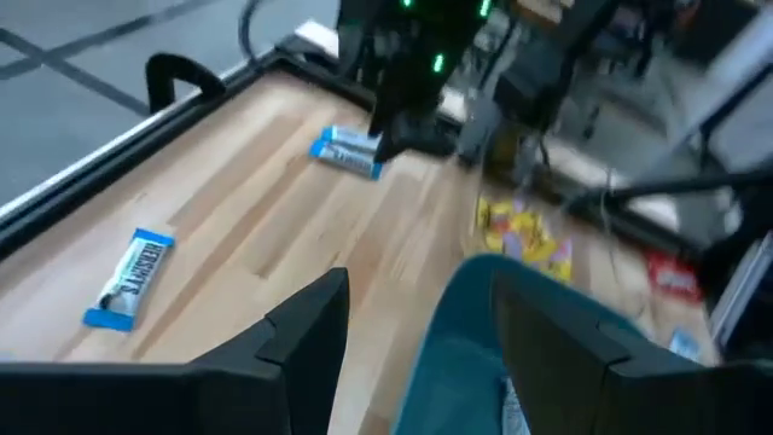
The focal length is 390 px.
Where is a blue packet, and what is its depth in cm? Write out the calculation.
Pixel: (111, 314)
Edge pixels: (105, 327), (151, 232)
Apparent size = sqrt((151 - 105)**2 + (327 - 232)**2) = 106 px
Actual size ~ 9.0 cm
Depth = focal length * actual size / apparent size = 390 * 9.0 / 106 = 33.1 cm
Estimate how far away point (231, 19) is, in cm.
236.1
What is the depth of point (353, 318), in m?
0.380
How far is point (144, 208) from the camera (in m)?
0.381
